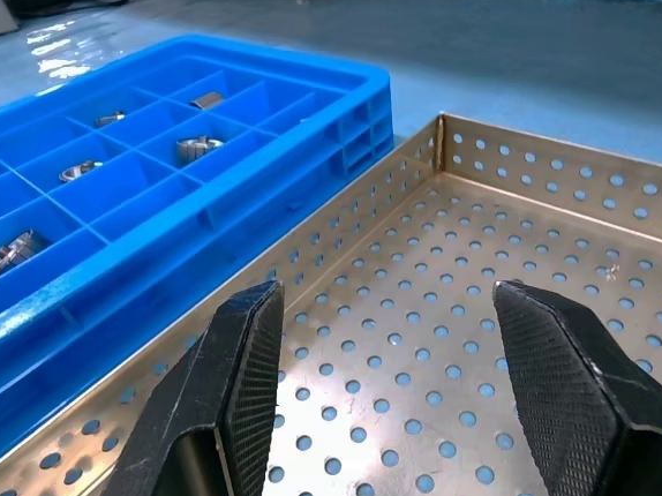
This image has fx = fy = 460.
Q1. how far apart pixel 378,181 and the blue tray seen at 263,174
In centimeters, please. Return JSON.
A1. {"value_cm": 6.2}

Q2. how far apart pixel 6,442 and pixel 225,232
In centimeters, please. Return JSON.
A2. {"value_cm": 11.9}

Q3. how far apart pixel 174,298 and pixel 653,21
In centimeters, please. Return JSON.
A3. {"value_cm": 49.4}

